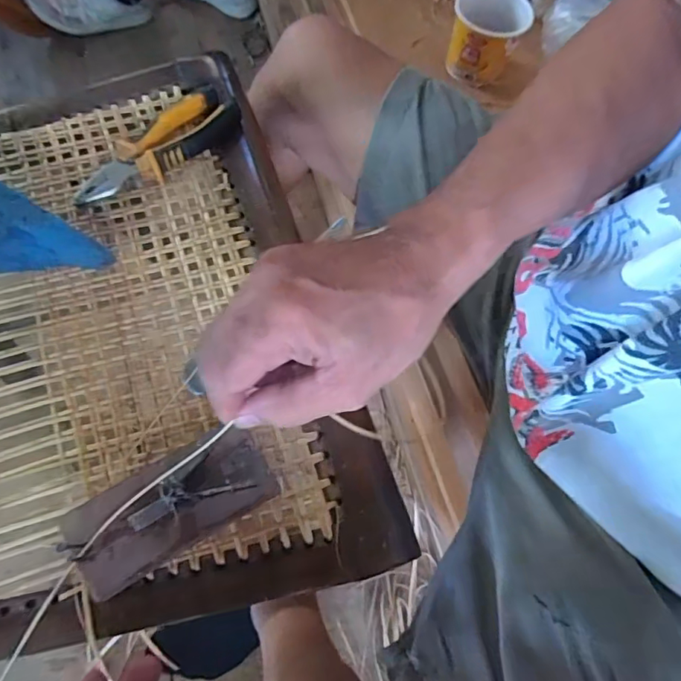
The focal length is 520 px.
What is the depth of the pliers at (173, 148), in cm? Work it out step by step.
Opposite edges: (75, 196), (238, 103)
Real size across the line of sight ≈ 16.2 cm
Apparent size = √((238 - 75)² + (196 - 103)²) = 188 px
Distance from the camera = focal length · real size / apparent size = 520 · 16.2 / 188 = 44.8 cm
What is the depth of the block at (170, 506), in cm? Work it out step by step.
Opposite edges: (69, 559), (256, 444)
Real size across the line of sight ≈ 14.2 cm
Apparent size = √((256 - 69)² + (559 - 444)²) = 220 px
Distance from the camera = focal length · real size / apparent size = 520 · 14.2 / 220 = 33.6 cm
